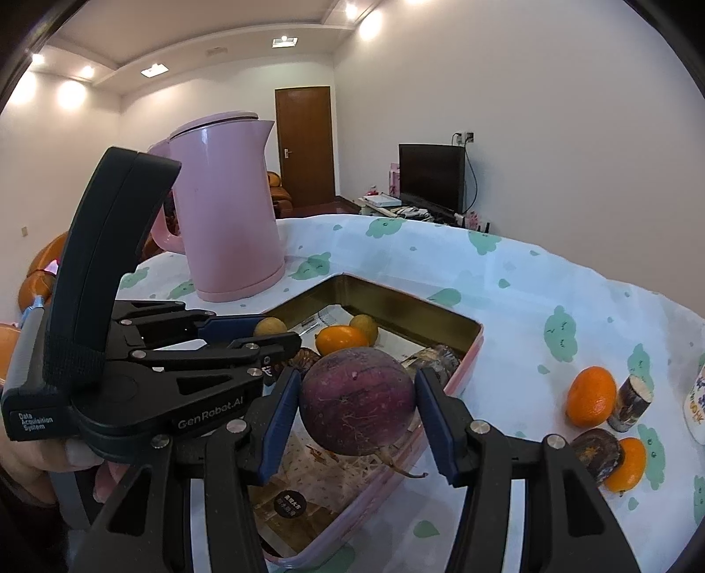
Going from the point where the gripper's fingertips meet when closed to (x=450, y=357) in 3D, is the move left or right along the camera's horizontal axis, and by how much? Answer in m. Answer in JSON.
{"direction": "right", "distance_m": 0.062}

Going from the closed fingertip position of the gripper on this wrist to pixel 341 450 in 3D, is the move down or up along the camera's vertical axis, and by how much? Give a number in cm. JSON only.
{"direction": "down", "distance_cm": 2.4}

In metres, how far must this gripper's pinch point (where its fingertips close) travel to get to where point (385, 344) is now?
0.112

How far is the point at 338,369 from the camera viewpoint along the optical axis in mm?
104

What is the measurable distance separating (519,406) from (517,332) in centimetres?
9.5

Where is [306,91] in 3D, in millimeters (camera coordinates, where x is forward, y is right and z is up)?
(3221, -785, 3313)

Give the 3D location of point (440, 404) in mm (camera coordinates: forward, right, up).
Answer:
(88, 30, -36)

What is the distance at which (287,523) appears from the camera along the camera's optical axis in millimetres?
108

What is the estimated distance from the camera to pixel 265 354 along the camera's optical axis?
0.474 ft

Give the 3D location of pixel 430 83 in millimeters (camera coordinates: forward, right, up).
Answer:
(1506, 567, 1685)

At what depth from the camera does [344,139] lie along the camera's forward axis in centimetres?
345.0

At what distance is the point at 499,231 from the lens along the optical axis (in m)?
1.410

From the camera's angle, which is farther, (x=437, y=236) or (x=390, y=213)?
(x=390, y=213)

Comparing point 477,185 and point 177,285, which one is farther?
point 477,185

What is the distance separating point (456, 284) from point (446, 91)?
1.926 metres

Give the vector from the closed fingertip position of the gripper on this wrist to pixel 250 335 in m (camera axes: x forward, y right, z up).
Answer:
(0.053, -0.077, 0.014)

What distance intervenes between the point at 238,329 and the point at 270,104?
4482 mm

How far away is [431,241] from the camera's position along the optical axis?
32.2 cm

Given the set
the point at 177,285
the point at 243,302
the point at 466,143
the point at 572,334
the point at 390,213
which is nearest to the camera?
the point at 572,334

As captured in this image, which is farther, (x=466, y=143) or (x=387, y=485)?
(x=466, y=143)

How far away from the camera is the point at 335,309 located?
0.911ft

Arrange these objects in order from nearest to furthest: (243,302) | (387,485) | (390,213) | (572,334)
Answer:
1. (387,485)
2. (572,334)
3. (243,302)
4. (390,213)

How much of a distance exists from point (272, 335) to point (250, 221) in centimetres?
19.4

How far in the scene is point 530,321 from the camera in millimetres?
247

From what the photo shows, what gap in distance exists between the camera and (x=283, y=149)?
3604 mm

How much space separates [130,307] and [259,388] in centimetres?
10.7

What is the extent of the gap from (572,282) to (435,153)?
1685mm
